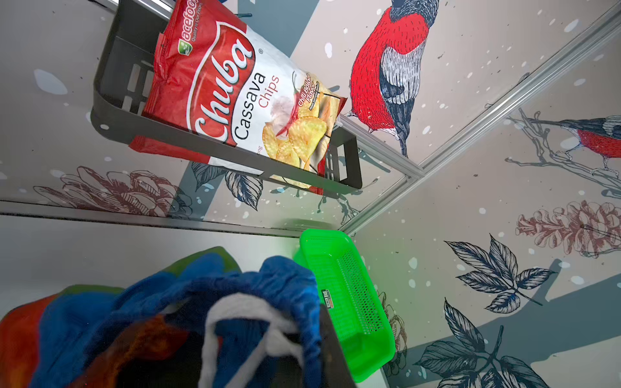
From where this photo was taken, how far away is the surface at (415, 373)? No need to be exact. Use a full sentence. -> The z-distance from the camera to the surface at (415, 373) is 26 inches.
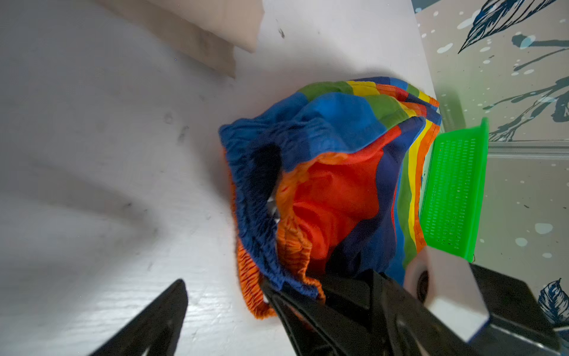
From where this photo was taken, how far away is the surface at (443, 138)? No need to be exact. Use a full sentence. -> The z-distance from the camera to the surface at (443, 138) is 21 inches.
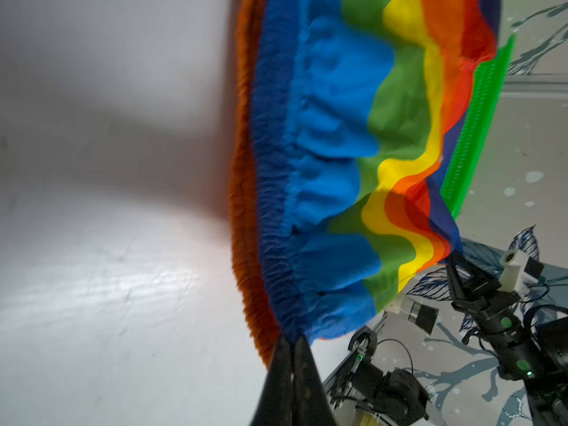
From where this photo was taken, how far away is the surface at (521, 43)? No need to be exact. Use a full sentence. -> The z-distance from the camera to the surface at (521, 43) is 21 inches.
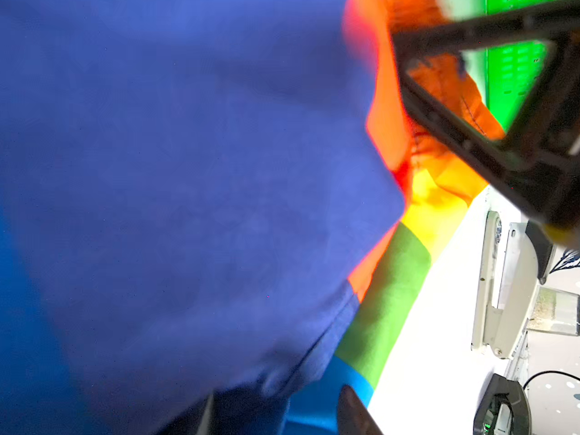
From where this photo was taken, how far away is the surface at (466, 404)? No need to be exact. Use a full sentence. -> The z-distance from the camera to the surface at (466, 404) is 13 inches.
